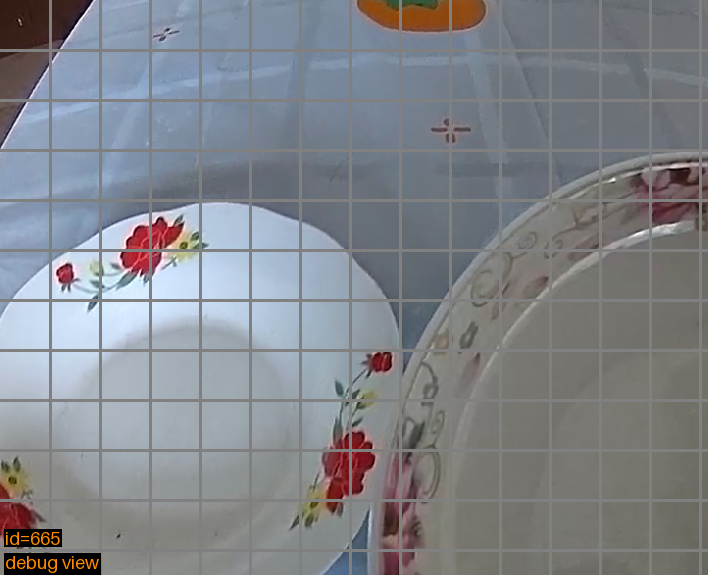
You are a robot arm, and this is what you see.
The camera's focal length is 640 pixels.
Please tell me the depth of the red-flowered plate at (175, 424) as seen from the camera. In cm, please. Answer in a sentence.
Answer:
The camera is separated from the red-flowered plate at (175, 424) by 23.2 cm.
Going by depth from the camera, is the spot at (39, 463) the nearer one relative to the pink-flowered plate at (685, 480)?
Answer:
no
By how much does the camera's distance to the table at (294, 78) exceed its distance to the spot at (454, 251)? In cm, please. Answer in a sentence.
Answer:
The additional distance from the camera to the table at (294, 78), beyond the spot at (454, 251), is 10.0 cm.
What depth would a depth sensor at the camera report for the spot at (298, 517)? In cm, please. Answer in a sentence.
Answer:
The camera sees the spot at (298, 517) at a depth of 18.9 cm.
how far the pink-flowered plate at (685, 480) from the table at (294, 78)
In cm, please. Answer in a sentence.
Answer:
The table at (294, 78) lies at a distance from the pink-flowered plate at (685, 480) of about 32.1 cm.
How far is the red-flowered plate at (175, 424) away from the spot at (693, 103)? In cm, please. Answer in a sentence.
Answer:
In the real scene, the red-flowered plate at (175, 424) and the spot at (693, 103) are separated by 34.6 cm, point to point.
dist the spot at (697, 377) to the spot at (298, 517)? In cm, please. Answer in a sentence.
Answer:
The Euclidean distance from the spot at (697, 377) to the spot at (298, 517) measures 12.6 cm.
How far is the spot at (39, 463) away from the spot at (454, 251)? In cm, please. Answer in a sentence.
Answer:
The estimated distance from the spot at (454, 251) to the spot at (39, 463) is 19.3 cm.
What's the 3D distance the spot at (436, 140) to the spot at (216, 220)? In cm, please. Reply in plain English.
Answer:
Straight-line distance, the spot at (436, 140) to the spot at (216, 220): 12.7 cm.
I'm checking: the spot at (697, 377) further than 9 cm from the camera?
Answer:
yes
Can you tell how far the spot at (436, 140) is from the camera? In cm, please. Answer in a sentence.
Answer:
The camera depth at the spot at (436, 140) is 32.5 cm.
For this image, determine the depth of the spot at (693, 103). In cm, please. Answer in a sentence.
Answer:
Measured from the camera, the spot at (693, 103) is 34.8 cm away.
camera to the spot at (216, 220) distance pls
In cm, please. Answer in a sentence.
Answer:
The spot at (216, 220) is at a depth of 26.2 cm.
